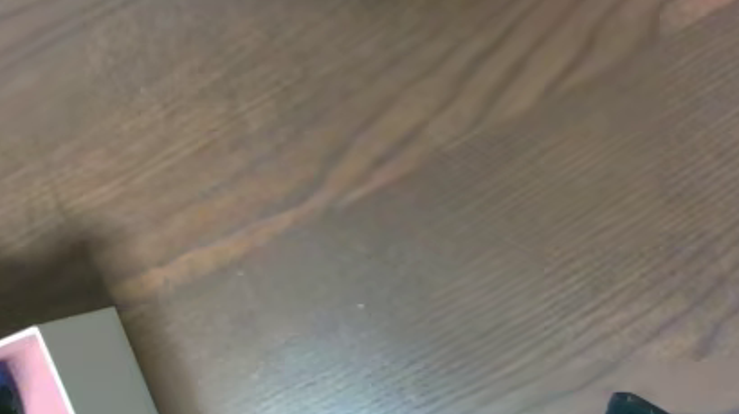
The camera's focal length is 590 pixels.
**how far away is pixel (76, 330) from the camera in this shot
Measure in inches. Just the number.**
12.8

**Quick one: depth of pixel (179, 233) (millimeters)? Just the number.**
379

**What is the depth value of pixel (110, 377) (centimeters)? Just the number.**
33.6

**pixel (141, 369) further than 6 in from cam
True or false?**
True.

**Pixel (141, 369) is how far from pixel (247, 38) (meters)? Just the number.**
0.233

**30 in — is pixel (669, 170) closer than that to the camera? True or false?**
True.

